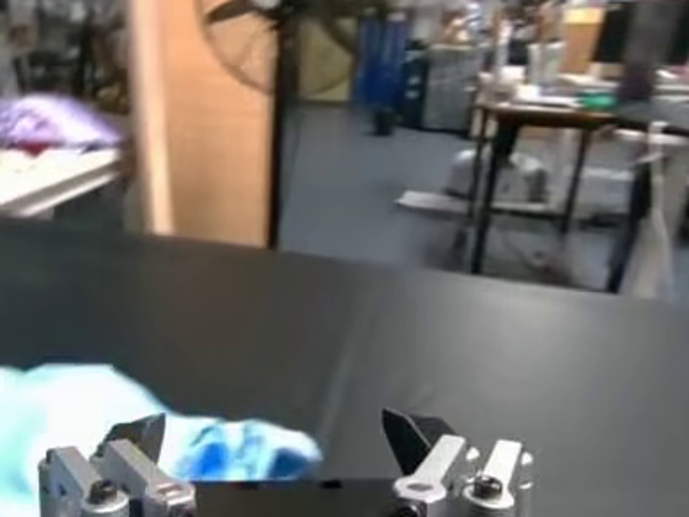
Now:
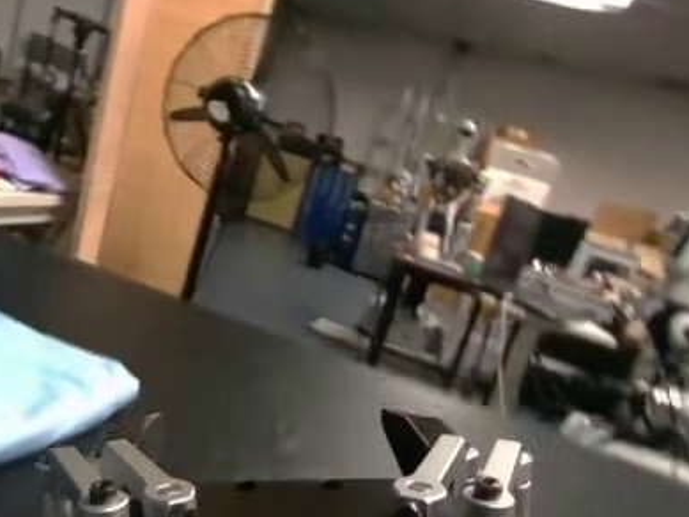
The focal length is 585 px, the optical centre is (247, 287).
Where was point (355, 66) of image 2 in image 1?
out of view
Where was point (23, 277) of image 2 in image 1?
[113, 276]
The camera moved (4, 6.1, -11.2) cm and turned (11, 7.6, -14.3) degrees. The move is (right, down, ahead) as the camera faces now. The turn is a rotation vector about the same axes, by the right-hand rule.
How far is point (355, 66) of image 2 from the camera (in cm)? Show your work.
Same point in image 1: out of view, so can't triangulate
Depth ≈ 513.0 cm
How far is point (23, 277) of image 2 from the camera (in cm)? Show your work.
Same point in image 1: (113, 276)
Lens distortion: small
Without the rotation = (113, 276) rotated by (-11, -7.6, 14.3) degrees = (20, 345)
Shift in y = 345 - 277 = 68 px
Pixels from centre = 345 - 287 = 58 px
Depth = (focal length * move down - pixels from centre * move ahead) / shift = (585 * 6.1 - 58 * (-11.2)) / 68 = (3568.5 - (-649.6)) / 68 = 4218.1 / 68 = 62.0 cm
